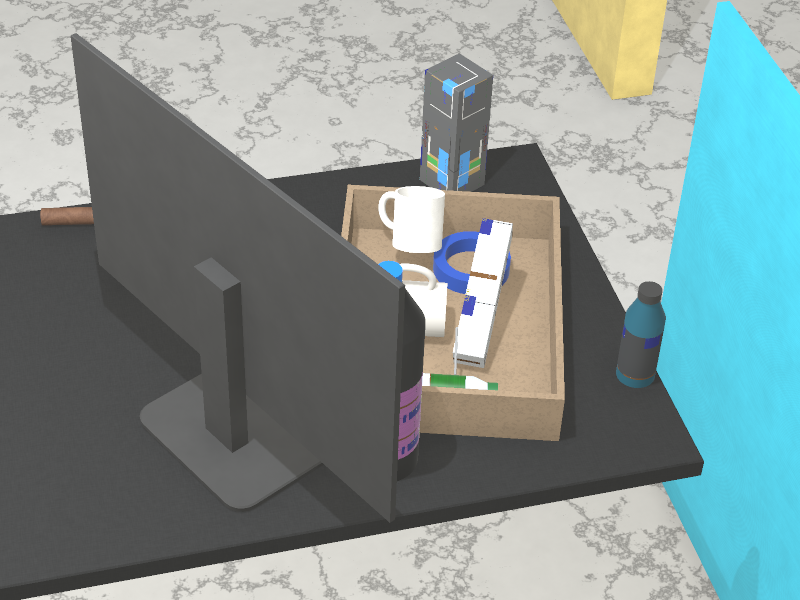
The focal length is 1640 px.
From where the camera is, is the monitor at x=243, y=303 the more distant one compared to the mug at x=415, y=218?
A) No B) Yes
A

The box at x=455, y=125 vs the point at x=390, y=373: how much deeper into the scene is the first?
A) 0.63 meters B) 0.90 meters C) 1.82 meters D) 1.28 meters
A

Which has the lower depth value, the point at x=277, y=222 or the point at x=619, y=370?
A) the point at x=619, y=370 B) the point at x=277, y=222
B

What depth would a depth sensor at the camera report for the bottle at x=641, y=337?
A) 2.08 meters B) 3.28 meters
A

Estimate the distance between the camera and the point at x=301, y=359.
A) 3.16 meters B) 1.83 meters
B

What's the distance to the point at x=255, y=491 from the camera position?
A) 1.98 meters B) 4.03 meters
A

Tell me the distance between the camera and the point at x=459, y=309.
A) 2.24 meters B) 0.83 meters C) 1.36 meters
A

